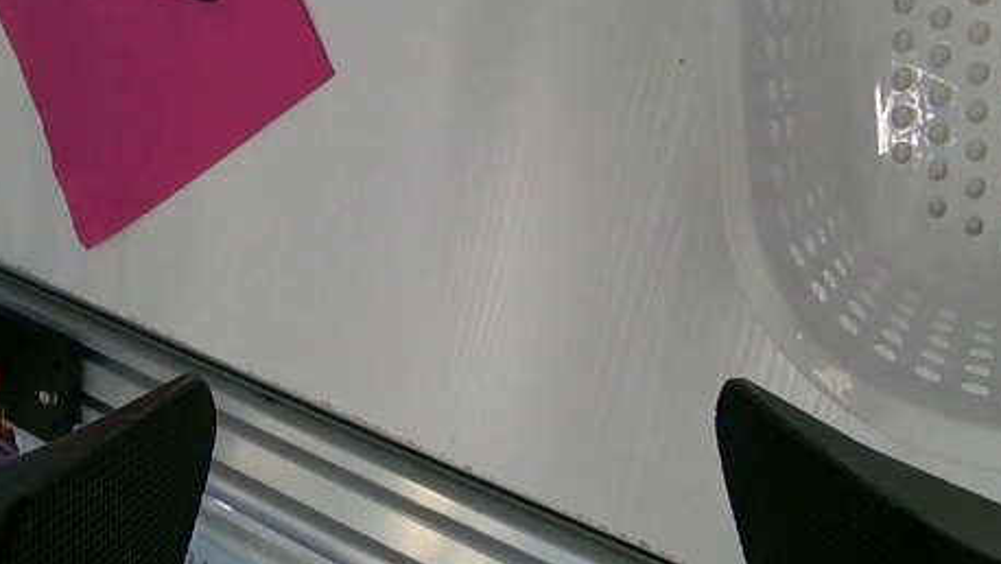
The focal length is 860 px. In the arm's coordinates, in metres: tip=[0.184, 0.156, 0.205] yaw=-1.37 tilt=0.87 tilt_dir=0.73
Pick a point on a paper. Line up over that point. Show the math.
Paper: at (149, 79)
Where the gripper would land: (736, 268)
Gap right in the picture ≈ -0.305 m
Gap up in the picture ≈ 0.077 m
Picture right, in the arm's axes = (cos(yaw), sin(yaw)) = (cos(-1.37), sin(-1.37)) = (0.199, -0.980)
Picture up, in the arm's axes = (-sin(yaw), cos(yaw)) = (0.980, 0.199)
Move = gap right × picture right + gap up × picture up = -0.305 × (0.199, -0.980) + 0.077 × (0.980, 0.199) = (0.015, 0.314) m
Goal = tip + move = (0.184, 0.156) + (0.015, 0.314) = (0.199, 0.470) m
Length of the move = √(0.015² + 0.314²) = 0.314 m
Lined up to begin with (within 0.02 m)? 0.314 ≥ 0.02, so no
